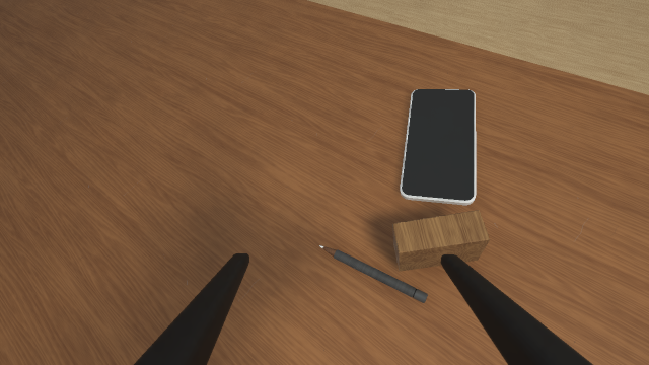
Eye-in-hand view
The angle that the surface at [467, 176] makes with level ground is 0°.
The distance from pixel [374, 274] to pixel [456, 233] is 87 millimeters.
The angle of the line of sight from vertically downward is 33°.
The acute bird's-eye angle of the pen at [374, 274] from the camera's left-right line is 30°.
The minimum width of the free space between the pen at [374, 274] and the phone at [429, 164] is 83 millimeters.
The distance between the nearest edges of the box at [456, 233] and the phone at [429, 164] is 31 millimeters.
